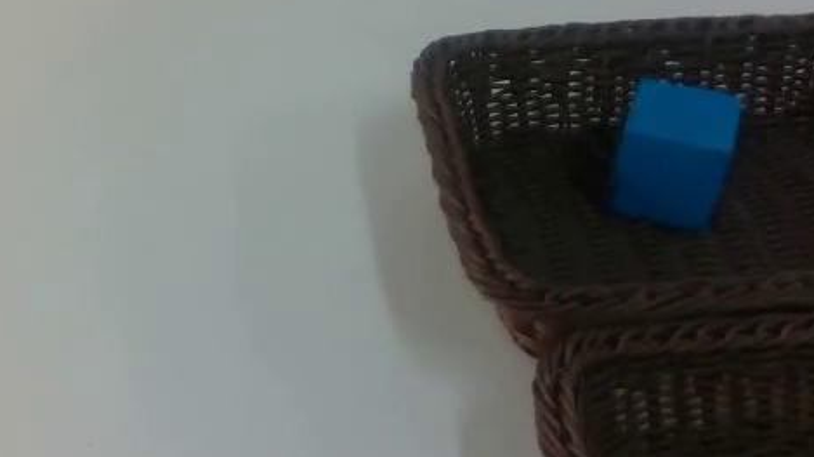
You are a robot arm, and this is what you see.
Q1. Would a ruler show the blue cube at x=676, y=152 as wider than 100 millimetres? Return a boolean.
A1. false

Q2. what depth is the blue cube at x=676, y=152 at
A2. approx. 50.2 centimetres

